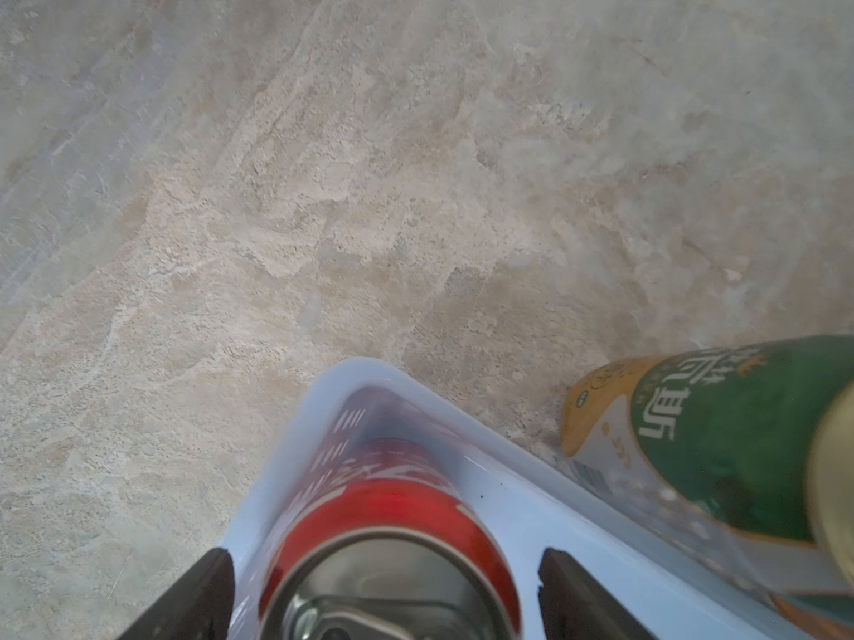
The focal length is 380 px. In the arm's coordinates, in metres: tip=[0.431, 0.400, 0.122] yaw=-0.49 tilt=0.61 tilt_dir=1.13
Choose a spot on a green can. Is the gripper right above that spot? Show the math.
Green can: at (689, 433)
Spot straight below the gripper: (387, 567)
Error right in the image ≈ 0.083 m
Error up in the image ≈ 0.031 m
Image right, in the arm's axes = (cos(yaw), sin(yaw)) = (cos(-0.49), sin(-0.49)) = (0.882, -0.471)
Image up, in the arm's axes = (-sin(yaw), cos(yaw)) = (0.471, 0.882)
Move = error right × image right + error up × image up = 0.083 × (0.882, -0.471) + 0.031 × (0.471, 0.882) = (0.088, -0.012) m
Goal = tip + move = (0.431, 0.400) + (0.088, -0.012) = (0.519, 0.388) m
Distance to move = √(0.088² + (-0.012)²) = 0.089 m
Lined up (within 0.02 m)? 0.089 ≥ 0.02, so no
